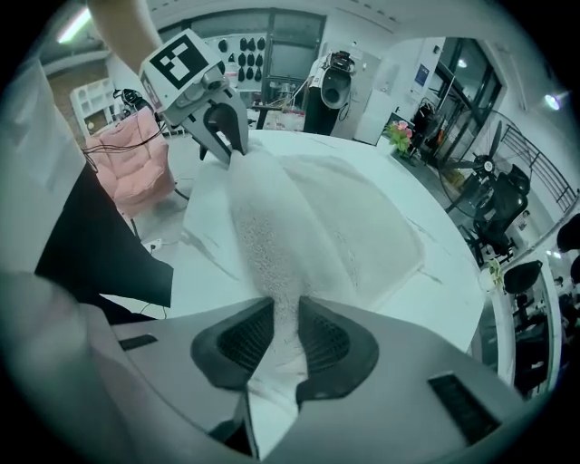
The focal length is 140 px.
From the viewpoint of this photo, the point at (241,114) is eighteen centimetres away.
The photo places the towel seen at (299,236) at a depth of fifteen centimetres.
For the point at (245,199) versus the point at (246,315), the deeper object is the point at (245,199).
